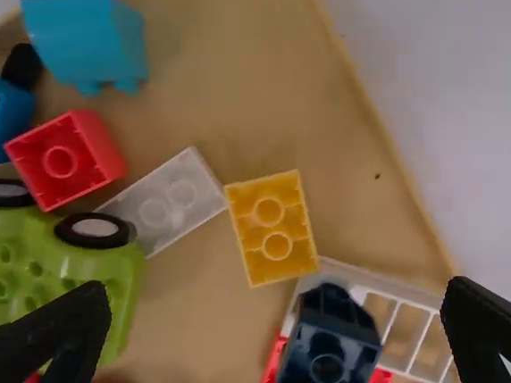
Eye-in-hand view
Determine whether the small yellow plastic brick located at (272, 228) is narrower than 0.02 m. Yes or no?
no
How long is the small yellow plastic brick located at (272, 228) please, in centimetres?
The true length of the small yellow plastic brick located at (272, 228), not its pixel size, is 4.6 cm.
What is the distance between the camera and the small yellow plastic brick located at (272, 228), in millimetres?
The depth of the small yellow plastic brick located at (272, 228) is 148 mm.
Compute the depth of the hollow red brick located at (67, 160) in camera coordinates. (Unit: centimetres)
The distance from the camera to the hollow red brick located at (67, 160) is 14.8 cm.
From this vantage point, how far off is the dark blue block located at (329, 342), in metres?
The distance between the lens and the dark blue block located at (329, 342) is 0.130 m.
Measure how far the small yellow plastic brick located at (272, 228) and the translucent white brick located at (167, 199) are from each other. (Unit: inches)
A string stretched from the small yellow plastic brick located at (272, 228) to the translucent white brick located at (167, 199) would measure 1.9 in.
